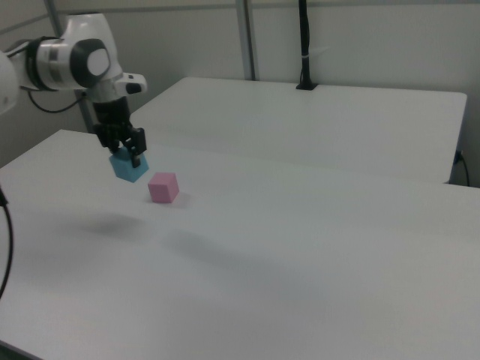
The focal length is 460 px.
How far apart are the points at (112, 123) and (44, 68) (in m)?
0.195
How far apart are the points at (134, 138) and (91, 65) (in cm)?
20.8
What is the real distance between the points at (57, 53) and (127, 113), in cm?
21.6
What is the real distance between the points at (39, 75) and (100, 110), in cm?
16.0
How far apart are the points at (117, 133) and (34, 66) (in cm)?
23.5
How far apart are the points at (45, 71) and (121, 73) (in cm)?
16.9
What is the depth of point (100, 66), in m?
0.894
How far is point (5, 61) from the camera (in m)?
0.673
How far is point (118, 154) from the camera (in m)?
1.115
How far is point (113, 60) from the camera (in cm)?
96.2
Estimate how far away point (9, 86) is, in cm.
67.1
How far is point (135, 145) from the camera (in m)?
1.042
